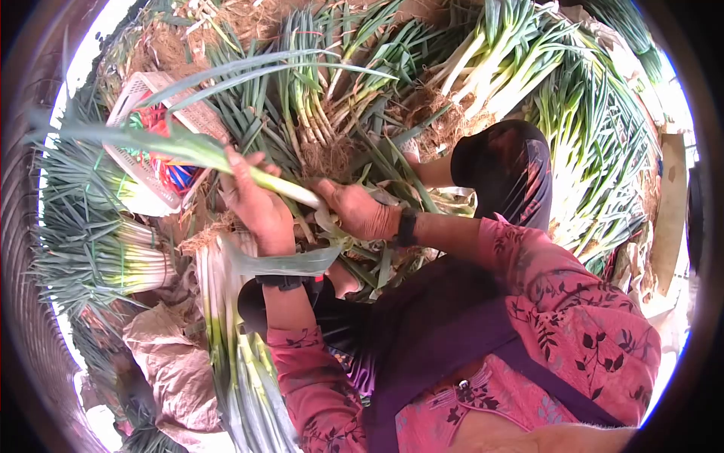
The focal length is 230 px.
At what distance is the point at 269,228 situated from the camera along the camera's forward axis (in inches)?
10.72

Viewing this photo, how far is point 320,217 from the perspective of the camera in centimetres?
35.8

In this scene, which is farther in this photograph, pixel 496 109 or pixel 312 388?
pixel 496 109

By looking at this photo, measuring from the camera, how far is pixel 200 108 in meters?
0.726

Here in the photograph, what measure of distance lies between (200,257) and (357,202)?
571mm

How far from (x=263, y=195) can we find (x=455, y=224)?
274 mm

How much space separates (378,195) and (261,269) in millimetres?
468

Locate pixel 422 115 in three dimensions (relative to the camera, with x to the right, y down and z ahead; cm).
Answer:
(23.3, -35.2, 69.5)

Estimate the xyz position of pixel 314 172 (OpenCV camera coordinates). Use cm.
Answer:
(-12.4, -16.0, 74.4)

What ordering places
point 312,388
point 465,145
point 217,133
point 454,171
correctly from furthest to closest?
point 217,133 → point 454,171 → point 465,145 → point 312,388

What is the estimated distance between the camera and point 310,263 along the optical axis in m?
0.271

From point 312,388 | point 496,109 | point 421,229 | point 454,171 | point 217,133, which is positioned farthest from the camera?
point 217,133

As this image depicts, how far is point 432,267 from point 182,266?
1265mm

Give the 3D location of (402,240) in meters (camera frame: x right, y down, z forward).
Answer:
(0.076, 0.031, 0.346)

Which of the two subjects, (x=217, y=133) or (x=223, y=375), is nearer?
(x=223, y=375)

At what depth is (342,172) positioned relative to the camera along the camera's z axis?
0.731 m

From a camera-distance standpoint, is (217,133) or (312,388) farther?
(217,133)

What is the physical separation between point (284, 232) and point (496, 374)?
0.301m

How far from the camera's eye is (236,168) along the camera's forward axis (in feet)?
0.863

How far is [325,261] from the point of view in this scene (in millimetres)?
286

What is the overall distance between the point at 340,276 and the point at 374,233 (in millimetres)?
392

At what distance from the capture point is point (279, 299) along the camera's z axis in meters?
0.283

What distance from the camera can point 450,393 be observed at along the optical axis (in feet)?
0.648
